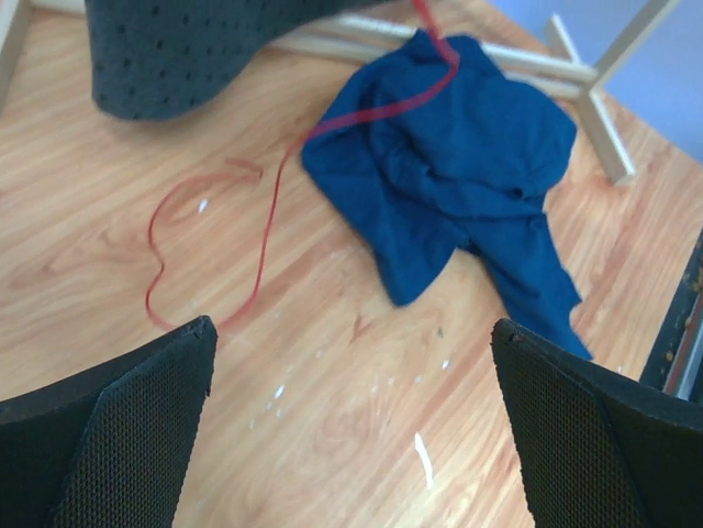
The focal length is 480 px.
**Question:** distance from camera to the spot at pixel column 3, row 29 (centimeters)? A rough figure will do. Just the number.
**Answer:** 36

**Question:** How far apart, point to point, are the spot at pixel column 662, row 468 and the spot at pixel column 378, row 458 (centimeters)? A rough figure will do. Just the number.
**Answer:** 26

**Question:** Say the depth of the spot at pixel column 670, row 103. In centimeters, please. A rough figure will do. Just the number.
**Answer:** 63

**Question:** which is deeper the spot at pixel column 155, row 394 or the spot at pixel column 288, row 283
**Answer:** spot at pixel column 288, row 283

**Question:** Let me know the depth of the spot at pixel column 662, row 468. In centimeters, please. A rough figure will do. Just the number.
**Answer:** 7

**Question:** What depth does the camera see the spot at pixel column 533, row 502 at (centimeters)? A rough figure will do. Just the number.
**Answer:** 12

**Question:** What is the distance between the camera and the spot at pixel column 378, row 458 (centimeters)? A rough figure will do. Just the number.
**Answer:** 31

